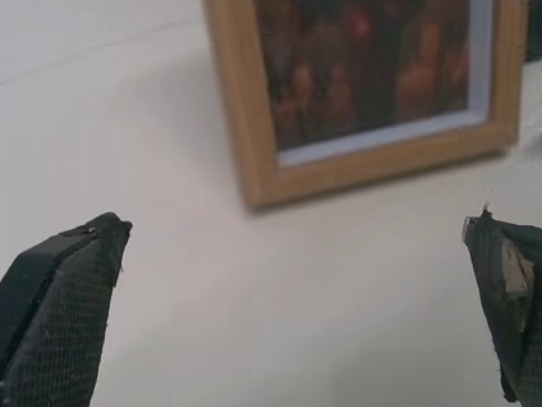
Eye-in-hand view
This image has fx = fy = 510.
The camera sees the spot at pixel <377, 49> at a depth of 194 mm.
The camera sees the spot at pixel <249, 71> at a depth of 178 mm.
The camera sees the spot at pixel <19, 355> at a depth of 61 mm.
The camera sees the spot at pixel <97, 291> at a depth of 90 mm.
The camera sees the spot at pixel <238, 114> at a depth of 185 mm.
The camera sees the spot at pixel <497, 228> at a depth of 91 mm.
